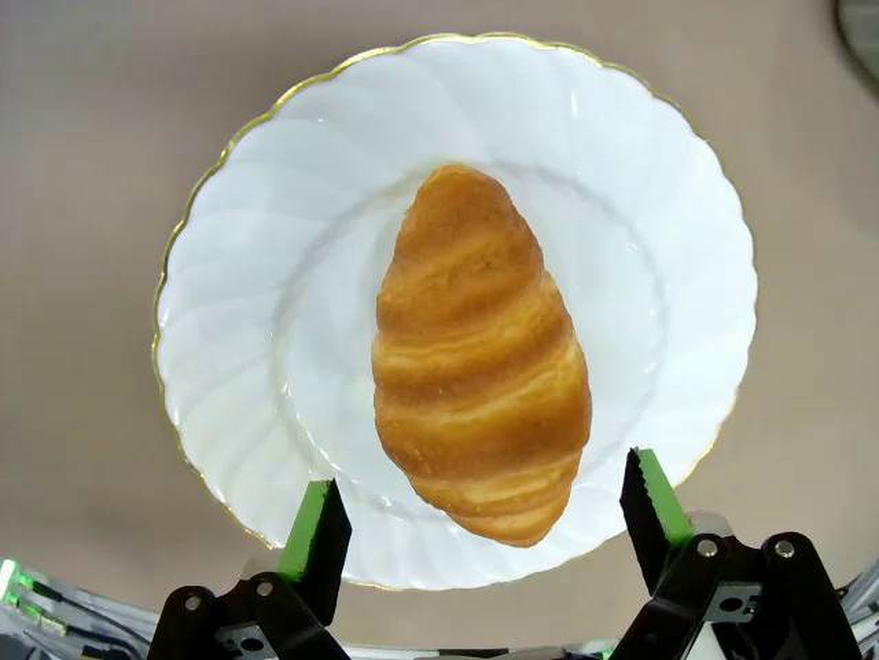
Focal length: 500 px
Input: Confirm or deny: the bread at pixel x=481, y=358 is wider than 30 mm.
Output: Yes
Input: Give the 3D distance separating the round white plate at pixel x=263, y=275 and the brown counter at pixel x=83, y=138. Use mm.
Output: 81
